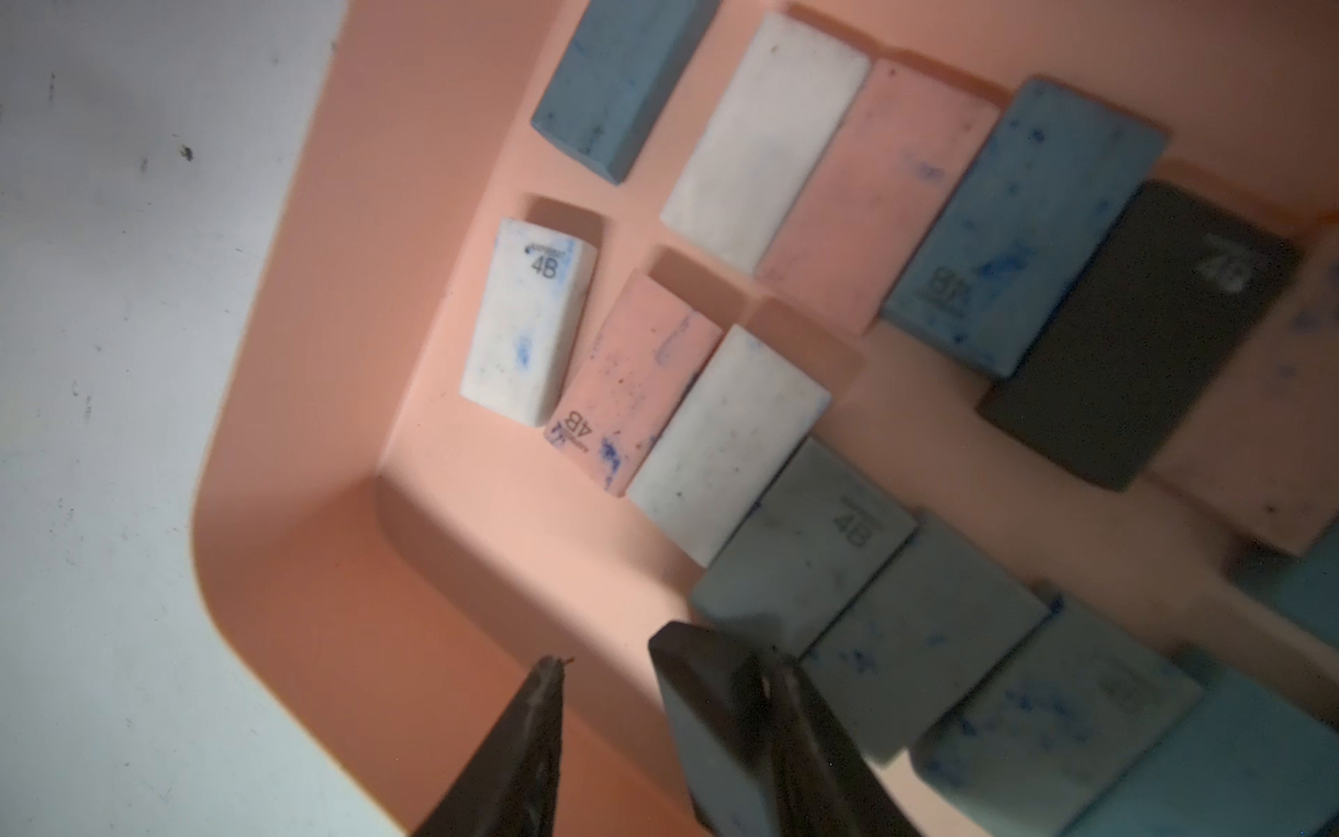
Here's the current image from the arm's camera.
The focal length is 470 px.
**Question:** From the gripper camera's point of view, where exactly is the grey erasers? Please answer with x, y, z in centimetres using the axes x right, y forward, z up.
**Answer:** [2.8, 9.6, -2.6]

